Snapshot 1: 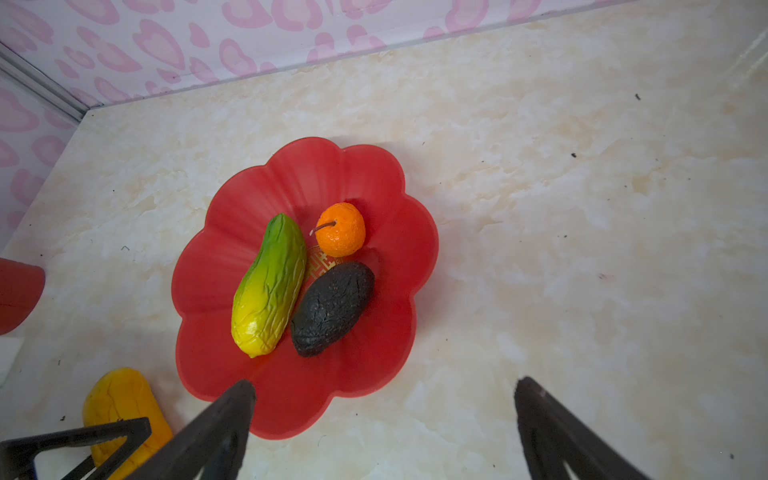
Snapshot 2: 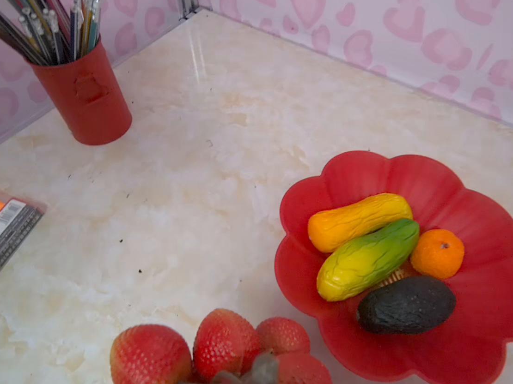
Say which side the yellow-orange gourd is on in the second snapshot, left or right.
right
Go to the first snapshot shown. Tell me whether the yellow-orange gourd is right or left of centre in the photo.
left
